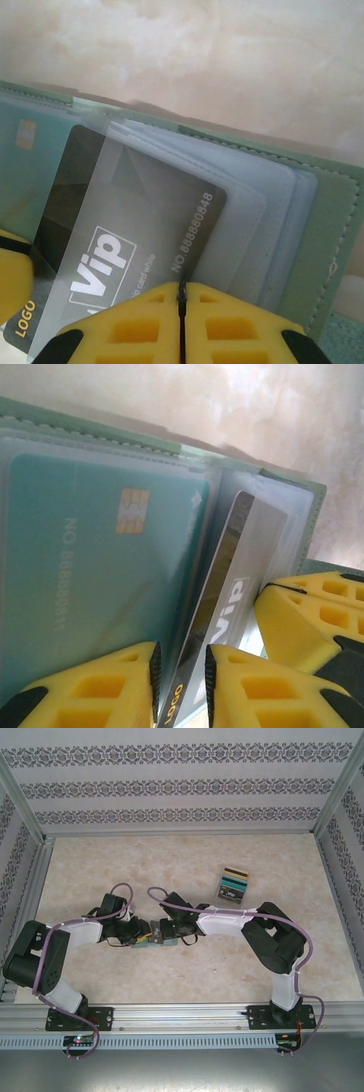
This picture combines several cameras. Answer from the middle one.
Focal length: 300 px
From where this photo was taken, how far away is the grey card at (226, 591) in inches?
4.1 in.
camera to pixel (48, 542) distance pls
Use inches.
2.4 in.
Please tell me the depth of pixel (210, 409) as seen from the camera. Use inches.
3.5 in.
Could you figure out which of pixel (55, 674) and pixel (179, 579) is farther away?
Pixel (179, 579).
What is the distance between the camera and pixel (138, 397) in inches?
2.8 in.
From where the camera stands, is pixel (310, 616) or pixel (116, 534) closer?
Pixel (116, 534).
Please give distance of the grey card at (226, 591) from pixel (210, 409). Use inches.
2.3 in.
